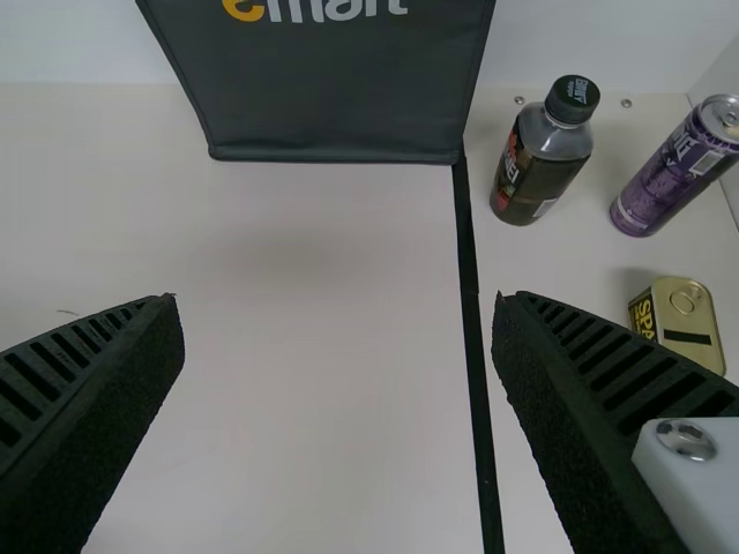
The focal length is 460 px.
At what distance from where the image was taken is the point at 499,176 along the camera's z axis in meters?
0.474

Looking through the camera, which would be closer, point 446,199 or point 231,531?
point 231,531

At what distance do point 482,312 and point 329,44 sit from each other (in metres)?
0.295

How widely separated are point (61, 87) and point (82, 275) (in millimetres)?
289

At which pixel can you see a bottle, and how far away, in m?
(539, 156), 0.402 m

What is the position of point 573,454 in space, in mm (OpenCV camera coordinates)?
(32, 28, 72)

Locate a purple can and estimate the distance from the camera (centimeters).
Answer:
[678,167], 40.9 centimeters

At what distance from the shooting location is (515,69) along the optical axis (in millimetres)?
577

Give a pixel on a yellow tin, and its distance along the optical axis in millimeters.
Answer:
[680,320], 415 millimeters

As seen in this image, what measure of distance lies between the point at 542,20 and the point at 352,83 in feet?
0.810

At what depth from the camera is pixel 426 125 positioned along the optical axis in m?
0.497

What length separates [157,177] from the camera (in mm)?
530

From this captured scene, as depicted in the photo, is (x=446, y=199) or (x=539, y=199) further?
(x=446, y=199)

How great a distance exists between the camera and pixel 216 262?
0.485m

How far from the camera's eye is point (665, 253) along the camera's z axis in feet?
1.645

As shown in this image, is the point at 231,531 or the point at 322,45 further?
the point at 322,45

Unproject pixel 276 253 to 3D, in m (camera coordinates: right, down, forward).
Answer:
(-0.102, -0.025, 0.491)

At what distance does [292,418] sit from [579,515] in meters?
0.376

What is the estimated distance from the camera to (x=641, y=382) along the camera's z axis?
0.253ft

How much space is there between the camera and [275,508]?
38.8cm
